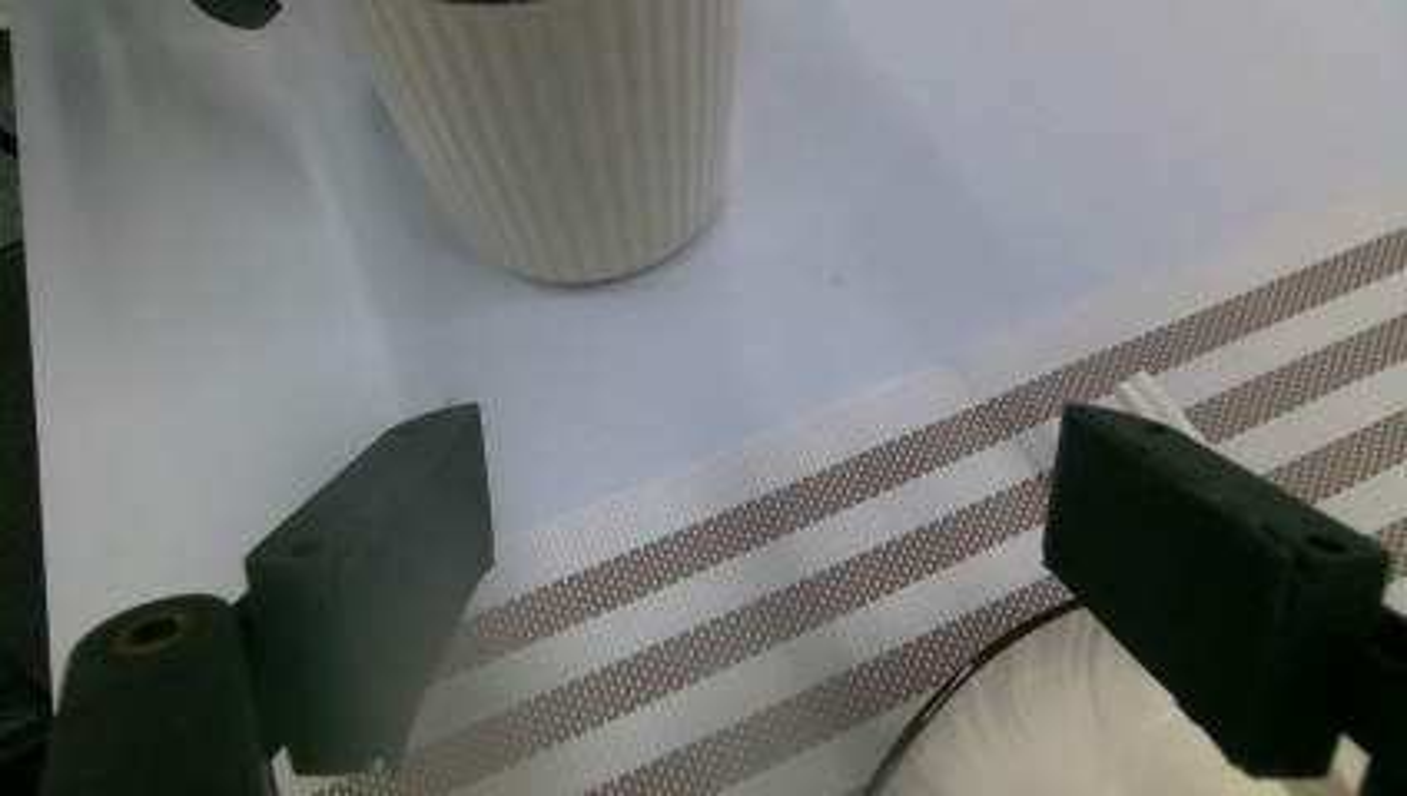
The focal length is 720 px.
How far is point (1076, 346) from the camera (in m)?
0.20
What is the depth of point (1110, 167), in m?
0.22
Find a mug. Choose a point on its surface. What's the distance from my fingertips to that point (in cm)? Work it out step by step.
Where the fingertips would meet: pixel (758, 452), depth ≈ 11.2 cm
Mug: pixel (555, 134), depth ≈ 14.7 cm
Ahead = object depth - fingertip depth = 14.7 - 11.2 = 3.5 cm
Right of the fingertips ≈ -3.9 cm
Down from the fingertips ≈ -6.3 cm
Straight-line distance = √(ahead² + right² + down²) = √(3.5² + (-3.9)² + (-6.3)²) = 8.2 cm
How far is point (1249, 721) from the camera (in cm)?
6.6
